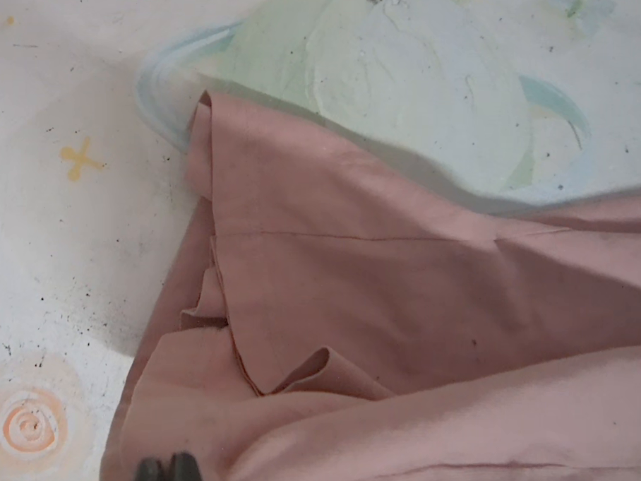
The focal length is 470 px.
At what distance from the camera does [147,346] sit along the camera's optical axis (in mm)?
239

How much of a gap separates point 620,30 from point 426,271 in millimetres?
201

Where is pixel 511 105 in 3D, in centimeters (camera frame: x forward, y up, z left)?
(33.4, 7.7, -10.8)

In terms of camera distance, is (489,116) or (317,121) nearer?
(317,121)

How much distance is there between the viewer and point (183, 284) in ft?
0.809

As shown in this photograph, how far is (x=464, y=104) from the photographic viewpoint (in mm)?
322

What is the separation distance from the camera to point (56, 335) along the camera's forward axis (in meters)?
0.223

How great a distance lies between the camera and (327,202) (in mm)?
270

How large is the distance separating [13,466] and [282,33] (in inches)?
10.45

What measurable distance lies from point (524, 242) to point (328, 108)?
0.130 meters

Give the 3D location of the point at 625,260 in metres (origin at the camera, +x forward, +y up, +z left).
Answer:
(0.334, -0.009, -0.160)

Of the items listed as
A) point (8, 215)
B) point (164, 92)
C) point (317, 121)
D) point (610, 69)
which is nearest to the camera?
point (8, 215)

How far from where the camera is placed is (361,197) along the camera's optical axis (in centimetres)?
27.6

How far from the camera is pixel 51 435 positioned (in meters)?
0.220

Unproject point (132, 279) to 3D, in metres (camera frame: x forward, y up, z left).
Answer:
(0.239, -0.020, 0.099)

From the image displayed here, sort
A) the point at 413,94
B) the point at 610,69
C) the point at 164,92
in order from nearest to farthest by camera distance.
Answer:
the point at 164,92 → the point at 413,94 → the point at 610,69

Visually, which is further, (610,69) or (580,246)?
(610,69)

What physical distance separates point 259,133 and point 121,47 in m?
0.089

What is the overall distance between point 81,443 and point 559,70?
0.347 meters

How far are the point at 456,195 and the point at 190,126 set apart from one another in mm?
160

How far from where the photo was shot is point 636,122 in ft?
1.201

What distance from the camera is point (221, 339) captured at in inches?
9.23

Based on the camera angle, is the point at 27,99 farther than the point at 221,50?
No
